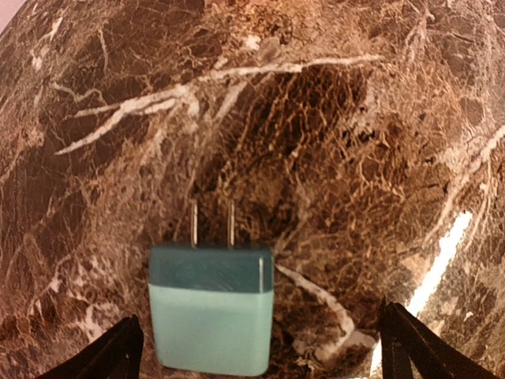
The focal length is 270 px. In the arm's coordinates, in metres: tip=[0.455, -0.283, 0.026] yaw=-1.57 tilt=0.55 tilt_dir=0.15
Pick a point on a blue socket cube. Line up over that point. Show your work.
Blue socket cube: at (211, 295)
Spot straight below the gripper: (252, 334)
Gap right in the image ≈ -0.010 m
Gap up in the image ≈ 0.020 m
Image right, in the arm's axes = (cos(yaw), sin(yaw)) = (cos(-1.57), sin(-1.57)) = (0.001, -1.000)
Image up, in the arm's axes = (-sin(yaw), cos(yaw)) = (1.000, 0.001)
Move = gap right × image right + gap up × image up = -0.010 × (0.001, -1.000) + 0.020 × (1.000, 0.001) = (0.020, 0.010) m
Target = tip + move = (0.455, -0.283) + (0.020, 0.010) = (0.475, -0.273) m
Length of the move = √(0.020² + 0.010²) = 0.022 m
Lined up already (within 0.02 m)? 0.022 ≥ 0.02, so no
